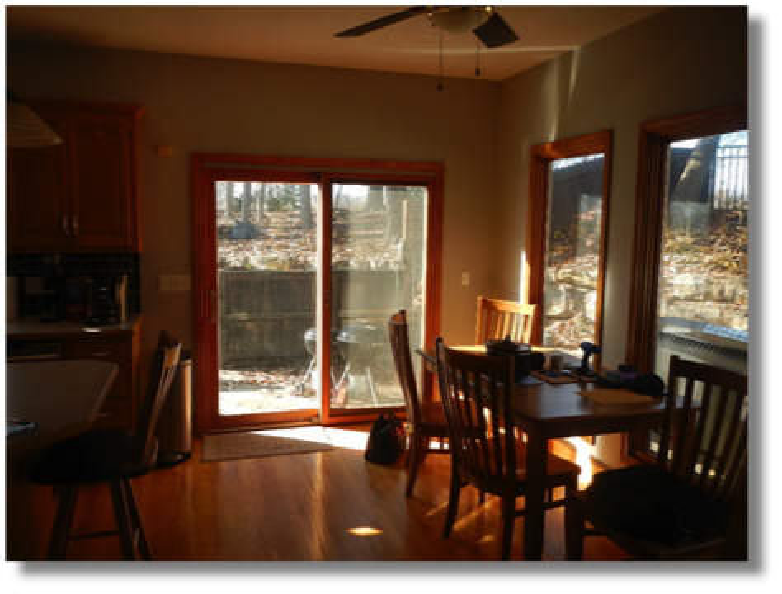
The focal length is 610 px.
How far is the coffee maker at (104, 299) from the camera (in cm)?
383.2
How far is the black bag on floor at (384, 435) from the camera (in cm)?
391.0
